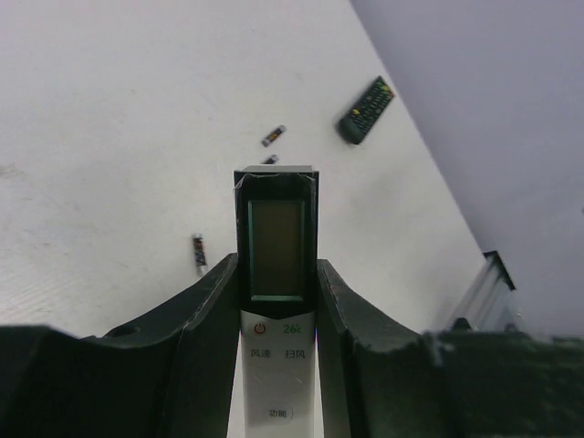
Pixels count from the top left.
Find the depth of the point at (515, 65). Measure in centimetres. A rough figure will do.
~57 centimetres
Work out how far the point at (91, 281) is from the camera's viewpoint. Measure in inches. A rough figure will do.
~12 inches
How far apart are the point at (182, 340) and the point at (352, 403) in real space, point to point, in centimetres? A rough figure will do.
~3 centimetres
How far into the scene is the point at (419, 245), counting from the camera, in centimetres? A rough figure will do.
~59 centimetres
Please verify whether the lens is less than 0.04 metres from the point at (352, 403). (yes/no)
no
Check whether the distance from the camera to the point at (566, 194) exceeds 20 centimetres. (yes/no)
yes
